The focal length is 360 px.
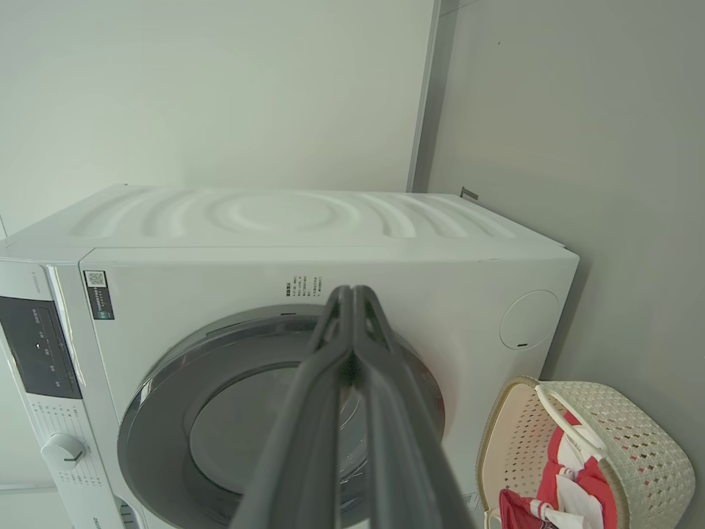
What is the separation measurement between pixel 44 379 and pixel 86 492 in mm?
206

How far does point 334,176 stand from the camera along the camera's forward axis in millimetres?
994

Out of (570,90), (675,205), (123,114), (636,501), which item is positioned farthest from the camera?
(123,114)

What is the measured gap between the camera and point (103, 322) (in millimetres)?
371

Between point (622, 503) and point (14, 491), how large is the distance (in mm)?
1471

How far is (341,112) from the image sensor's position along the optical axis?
0.934 meters

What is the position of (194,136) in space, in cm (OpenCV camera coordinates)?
(-39.0, -31.5, 86.8)

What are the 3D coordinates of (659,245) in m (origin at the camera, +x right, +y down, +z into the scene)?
(0.341, -0.021, 0.408)

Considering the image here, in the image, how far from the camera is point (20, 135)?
0.775 m

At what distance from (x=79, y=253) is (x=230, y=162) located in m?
0.610

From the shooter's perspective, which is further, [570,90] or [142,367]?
[570,90]

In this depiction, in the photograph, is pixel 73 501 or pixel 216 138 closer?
pixel 73 501

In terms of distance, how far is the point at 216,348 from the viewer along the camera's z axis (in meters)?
0.362

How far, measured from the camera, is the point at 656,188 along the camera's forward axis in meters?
0.408

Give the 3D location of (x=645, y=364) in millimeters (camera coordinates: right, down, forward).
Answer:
(340, 117, 425)

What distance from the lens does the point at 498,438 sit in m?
0.575

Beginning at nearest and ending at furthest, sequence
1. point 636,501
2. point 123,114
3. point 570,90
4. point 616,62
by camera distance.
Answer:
1. point 636,501
2. point 616,62
3. point 570,90
4. point 123,114

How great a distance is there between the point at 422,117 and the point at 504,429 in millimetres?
782

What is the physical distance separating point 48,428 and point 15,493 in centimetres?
94.0

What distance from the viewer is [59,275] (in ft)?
1.130

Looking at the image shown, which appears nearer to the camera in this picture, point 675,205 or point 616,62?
point 675,205

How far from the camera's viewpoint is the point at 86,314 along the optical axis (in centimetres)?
36.5

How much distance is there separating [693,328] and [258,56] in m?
0.925
